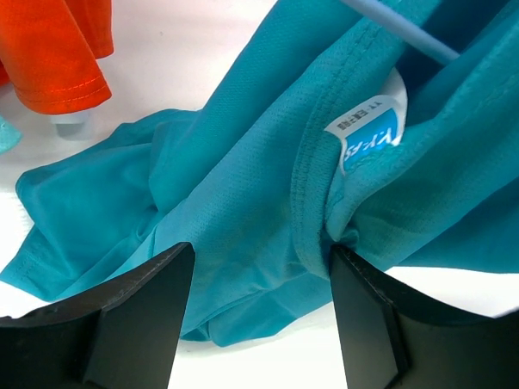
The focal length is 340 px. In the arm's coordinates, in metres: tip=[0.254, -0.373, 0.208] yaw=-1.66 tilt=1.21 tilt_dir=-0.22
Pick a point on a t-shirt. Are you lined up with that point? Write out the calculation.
T-shirt: pixel (232, 181)
Going straight down, the gripper lands at: (253, 253)
Offset right in the image ≈ -0.016 m
Offset up in the image ≈ 0.024 m
Image right, in the arm's axes = (cos(yaw), sin(yaw)) = (cos(-1.66), sin(-1.66)) = (-0.089, -0.996)
Image up, in the arm's axes = (-sin(yaw), cos(yaw)) = (0.996, -0.089)
Move = offset right * image right + offset up * image up = -0.016 * (-0.089, -0.996) + 0.024 * (0.996, -0.089) = (0.025, 0.014) m
Target = tip + move = (0.254, -0.373) + (0.025, 0.014) = (0.279, -0.359) m
Length of the move = sqrt(0.025^2 + 0.014^2) = 0.029 m
Lined up (within 0.02 m)? 0.029 >= 0.02, so no
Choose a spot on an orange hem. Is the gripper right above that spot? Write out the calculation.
Orange hem: pixel (60, 52)
Going straight down, the gripper lands at: (253, 253)
Offset right in the image ≈ -0.097 m
Offset up in the image ≈ 0.092 m
Image right, in the arm's axes = (cos(yaw), sin(yaw)) = (cos(-1.66), sin(-1.66)) = (-0.089, -0.996)
Image up, in the arm's axes = (-sin(yaw), cos(yaw)) = (0.996, -0.089)
Move = offset right * image right + offset up * image up = -0.097 * (-0.089, -0.996) + 0.092 * (0.996, -0.089) = (0.100, 0.088) m
Target = tip + move = (0.254, -0.373) + (0.100, 0.088) = (0.354, -0.285) m
Length of the move = sqrt(0.100^2 + 0.088^2) = 0.133 m
Lined up (within 0.02 m)? 0.133 >= 0.02, so no
